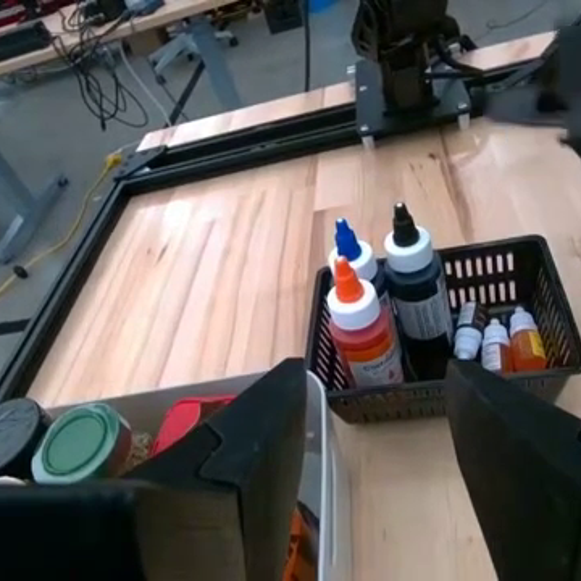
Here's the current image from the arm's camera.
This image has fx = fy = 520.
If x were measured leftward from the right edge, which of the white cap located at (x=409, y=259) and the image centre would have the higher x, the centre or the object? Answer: The centre.
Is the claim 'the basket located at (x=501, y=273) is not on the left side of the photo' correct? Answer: Yes.
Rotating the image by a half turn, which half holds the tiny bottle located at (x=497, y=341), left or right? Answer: Left.
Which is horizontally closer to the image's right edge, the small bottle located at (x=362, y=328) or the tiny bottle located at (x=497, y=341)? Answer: The tiny bottle.
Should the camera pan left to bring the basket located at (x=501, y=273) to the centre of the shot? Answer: No.
